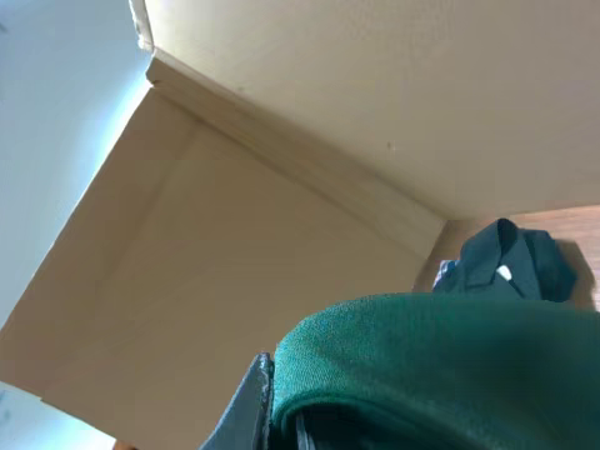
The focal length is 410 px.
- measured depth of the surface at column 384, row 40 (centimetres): 48.2
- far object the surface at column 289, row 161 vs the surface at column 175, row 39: surface at column 289, row 161
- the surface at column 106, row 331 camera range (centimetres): 87.5
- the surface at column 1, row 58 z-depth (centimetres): 218.2
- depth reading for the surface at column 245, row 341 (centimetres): 91.3
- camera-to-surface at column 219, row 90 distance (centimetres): 89.0
